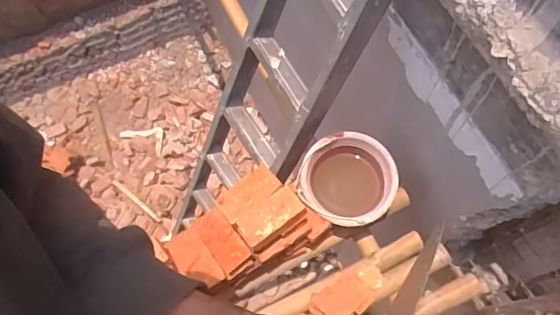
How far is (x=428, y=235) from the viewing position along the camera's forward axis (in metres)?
1.301

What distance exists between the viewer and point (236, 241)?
1176mm

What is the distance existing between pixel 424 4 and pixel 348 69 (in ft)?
1.116

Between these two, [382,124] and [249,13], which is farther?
[249,13]

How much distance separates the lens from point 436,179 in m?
1.223

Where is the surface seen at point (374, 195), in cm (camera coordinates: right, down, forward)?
(26.4, 10.7, 136.1)

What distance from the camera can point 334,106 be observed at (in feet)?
4.498

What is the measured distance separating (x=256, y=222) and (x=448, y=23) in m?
0.588

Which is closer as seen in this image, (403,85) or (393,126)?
(403,85)

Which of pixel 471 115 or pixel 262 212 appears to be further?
pixel 262 212

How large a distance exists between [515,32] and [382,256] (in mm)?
730

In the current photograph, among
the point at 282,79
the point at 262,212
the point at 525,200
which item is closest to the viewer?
the point at 525,200

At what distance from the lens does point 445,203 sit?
4.080ft

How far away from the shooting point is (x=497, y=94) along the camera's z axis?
88.2 cm

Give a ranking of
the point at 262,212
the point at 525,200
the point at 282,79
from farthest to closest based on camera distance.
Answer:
the point at 282,79 > the point at 262,212 > the point at 525,200

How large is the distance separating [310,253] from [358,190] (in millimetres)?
222

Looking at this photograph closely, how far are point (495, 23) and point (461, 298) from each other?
0.751 meters

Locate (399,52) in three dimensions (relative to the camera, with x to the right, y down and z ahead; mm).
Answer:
(277, -242, 1131)

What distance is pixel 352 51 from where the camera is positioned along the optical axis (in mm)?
1188

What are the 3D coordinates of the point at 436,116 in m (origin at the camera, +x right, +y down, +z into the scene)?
(0.355, -0.093, 1.114)

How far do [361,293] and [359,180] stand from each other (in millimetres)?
307

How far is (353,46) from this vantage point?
1173 millimetres

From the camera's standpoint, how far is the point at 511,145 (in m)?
0.906
